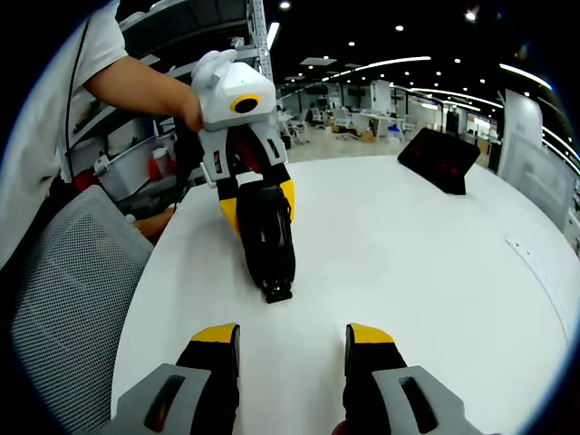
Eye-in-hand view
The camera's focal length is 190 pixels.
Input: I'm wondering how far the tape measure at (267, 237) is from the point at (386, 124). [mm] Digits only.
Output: 4632
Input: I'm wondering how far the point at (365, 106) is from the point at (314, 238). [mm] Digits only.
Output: 6130
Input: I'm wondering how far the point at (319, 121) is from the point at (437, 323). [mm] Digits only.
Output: 5755
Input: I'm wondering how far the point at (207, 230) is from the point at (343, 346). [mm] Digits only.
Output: 253
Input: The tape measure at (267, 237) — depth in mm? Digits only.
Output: 161
